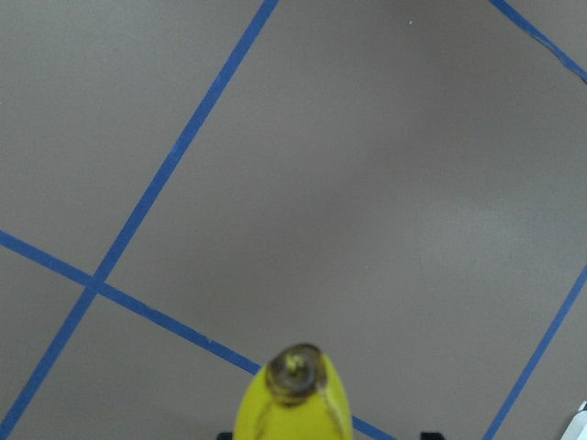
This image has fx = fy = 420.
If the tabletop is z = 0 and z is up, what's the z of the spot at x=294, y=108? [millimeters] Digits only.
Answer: 0
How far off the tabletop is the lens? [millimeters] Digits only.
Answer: 356
